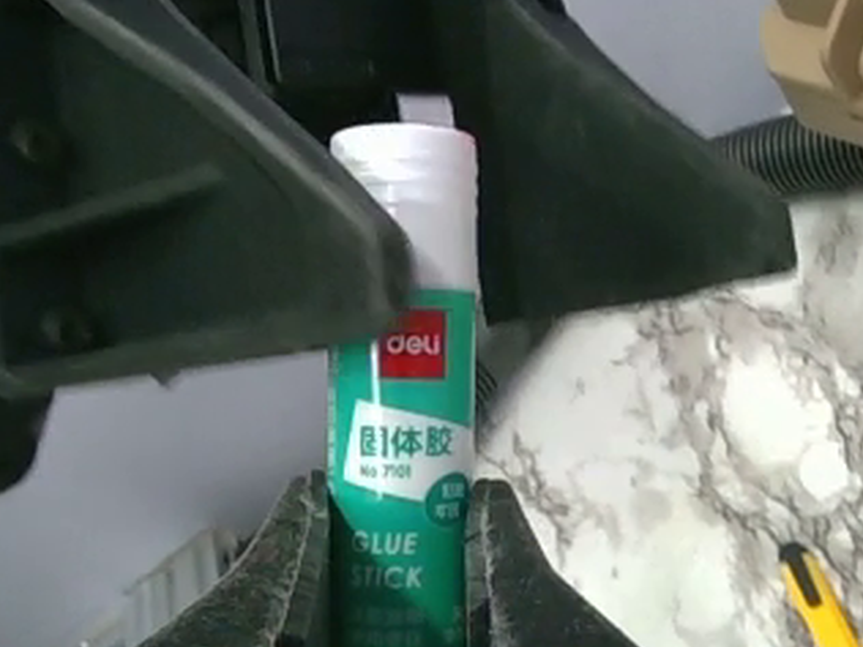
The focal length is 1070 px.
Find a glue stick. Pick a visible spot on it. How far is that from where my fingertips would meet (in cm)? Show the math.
Where the fingertips would meet: at (419, 503), depth ~ 14.9 cm
Glue stick: at (402, 397), depth ~ 13.3 cm
Ahead = object depth - fingertip depth = 13.3 - 14.9 = -1.6 cm
Right of the fingertips ~ -0.1 cm
Down from the fingertips ~ -1.5 cm
Total distance = sqrt(ahead**2 + right**2 + down**2) = sqrt((-1.6)**2 + (-0.1)**2 + (-1.5)**2) = 2.2 cm
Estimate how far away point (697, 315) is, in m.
0.626
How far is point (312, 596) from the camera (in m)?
0.103
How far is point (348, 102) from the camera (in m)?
0.213
